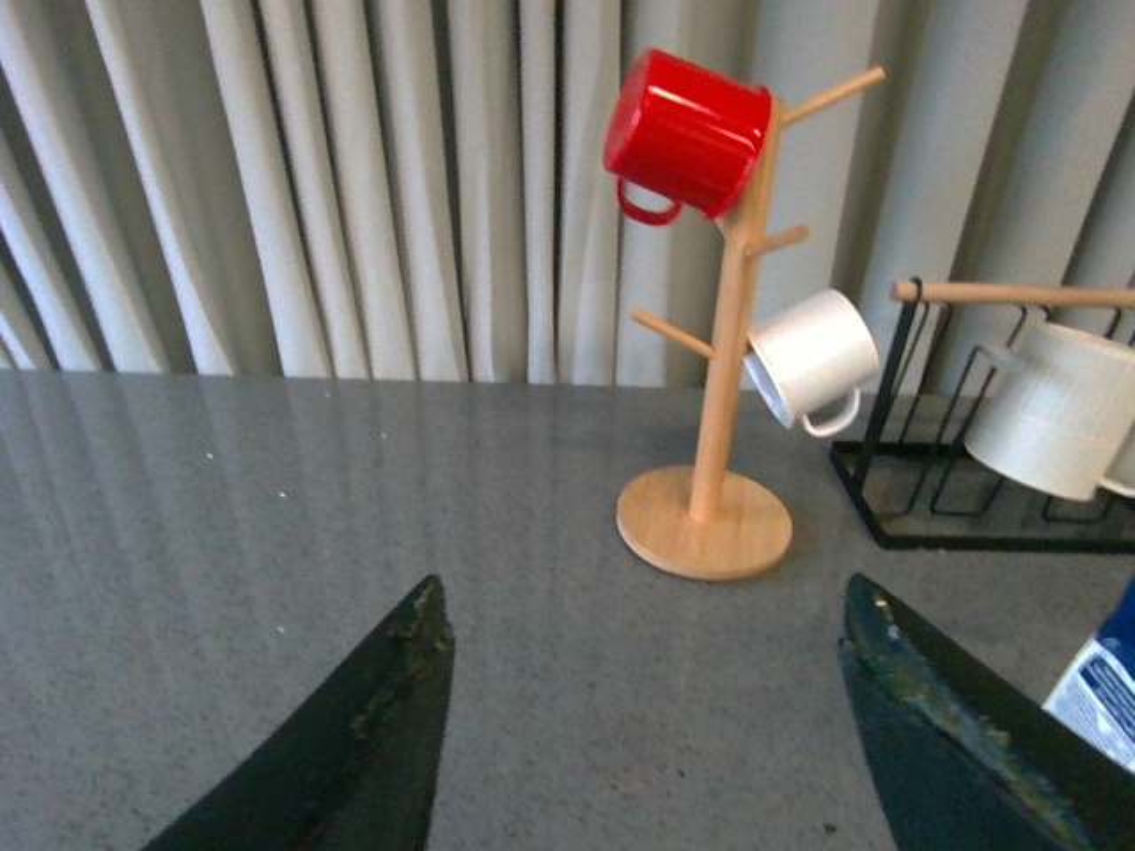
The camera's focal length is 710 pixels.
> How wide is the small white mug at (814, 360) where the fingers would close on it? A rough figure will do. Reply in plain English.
Maybe 0.08 m.
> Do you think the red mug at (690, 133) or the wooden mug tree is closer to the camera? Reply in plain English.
Looks like the red mug.
